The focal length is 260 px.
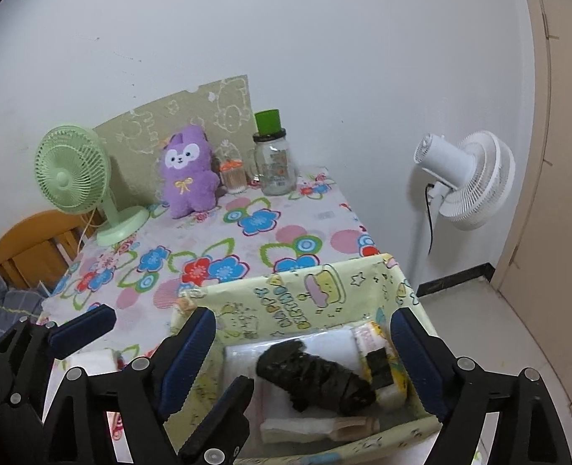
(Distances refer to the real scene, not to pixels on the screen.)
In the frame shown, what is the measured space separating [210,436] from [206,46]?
0.702m

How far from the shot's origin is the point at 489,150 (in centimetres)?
46.9

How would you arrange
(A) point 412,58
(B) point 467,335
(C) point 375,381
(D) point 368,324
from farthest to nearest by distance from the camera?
(B) point 467,335, (A) point 412,58, (D) point 368,324, (C) point 375,381

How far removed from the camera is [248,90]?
0.572 metres

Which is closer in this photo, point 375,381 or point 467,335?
point 375,381

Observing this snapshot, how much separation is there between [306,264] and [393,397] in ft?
0.790

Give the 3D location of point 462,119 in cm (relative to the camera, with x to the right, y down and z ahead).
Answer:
(56.7, -37.9, 63.4)

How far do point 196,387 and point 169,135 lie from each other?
623mm

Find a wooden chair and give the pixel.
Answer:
(33,248)

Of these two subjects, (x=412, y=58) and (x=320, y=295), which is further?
(x=412, y=58)

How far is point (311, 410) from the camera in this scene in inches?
7.44

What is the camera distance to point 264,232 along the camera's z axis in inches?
18.08

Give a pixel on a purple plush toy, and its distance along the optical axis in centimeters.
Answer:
(188,175), 54.9 centimeters

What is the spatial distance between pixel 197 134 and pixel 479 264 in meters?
1.354

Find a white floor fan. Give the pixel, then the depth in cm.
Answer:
(467, 179), 52.9 cm

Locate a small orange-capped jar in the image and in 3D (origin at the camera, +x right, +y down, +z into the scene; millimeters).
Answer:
(232, 175), at (-129, -137, 603)

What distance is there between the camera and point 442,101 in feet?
1.980

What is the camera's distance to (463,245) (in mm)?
947

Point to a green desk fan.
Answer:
[75,177]

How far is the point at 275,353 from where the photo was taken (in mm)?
215

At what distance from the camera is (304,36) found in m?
0.503

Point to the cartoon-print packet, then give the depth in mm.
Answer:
[382,357], 174 mm

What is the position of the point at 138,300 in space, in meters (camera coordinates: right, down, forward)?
(-0.243, 0.107, 0.362)
